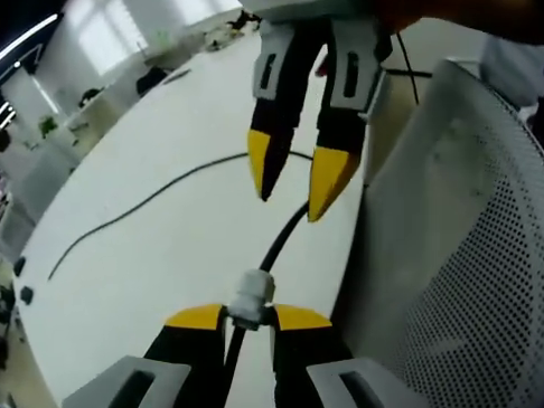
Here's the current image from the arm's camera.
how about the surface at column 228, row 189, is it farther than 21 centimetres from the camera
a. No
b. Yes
b
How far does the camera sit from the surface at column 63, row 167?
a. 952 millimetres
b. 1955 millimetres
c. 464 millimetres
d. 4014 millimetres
a
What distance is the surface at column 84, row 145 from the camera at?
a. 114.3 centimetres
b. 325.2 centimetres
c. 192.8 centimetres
b
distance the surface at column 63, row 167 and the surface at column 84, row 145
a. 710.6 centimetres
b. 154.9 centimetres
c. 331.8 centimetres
c
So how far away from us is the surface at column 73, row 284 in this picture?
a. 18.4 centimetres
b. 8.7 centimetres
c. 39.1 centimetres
c
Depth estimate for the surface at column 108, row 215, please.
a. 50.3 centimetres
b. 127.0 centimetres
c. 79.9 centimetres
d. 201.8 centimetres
a
